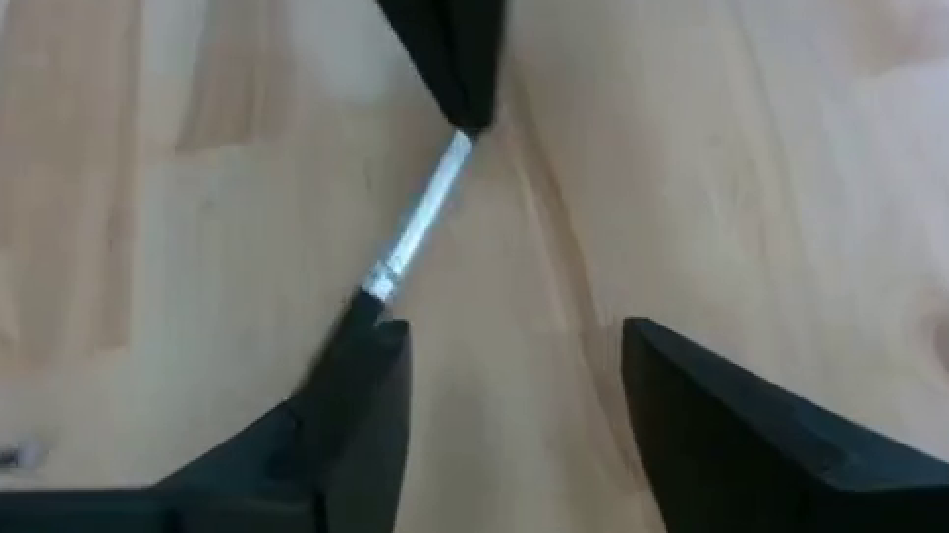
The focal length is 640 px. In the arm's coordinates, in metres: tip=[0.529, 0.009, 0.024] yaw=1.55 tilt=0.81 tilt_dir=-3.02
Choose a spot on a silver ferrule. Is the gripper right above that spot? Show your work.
Silver ferrule: pixel (413, 231)
Going straight down, the gripper lands at: (537, 383)
Gap right in the image ≈ -0.027 m
Gap up in the image ≈ 0.035 m
Image right, in the arm's axes = (cos(yaw), sin(yaw)) = (cos(1.55), sin(1.55)) = (0.021, 1.000)
Image up, in the arm's axes = (-sin(yaw), cos(yaw)) = (-1.000, 0.021)
Move = gap right * image right + gap up * image up = -0.027 * (0.021, 1.000) + 0.035 * (-1.000, 0.021) = (-0.036, -0.026) m
New position = tip + move = (0.529, 0.009) + (-0.036, -0.026) = (0.493, -0.017) m
Length of the move = sqrt((-0.036)^2 + (-0.026)^2) = 0.044 m
Lined up (within 0.02 m)? 0.044 >= 0.02, so no
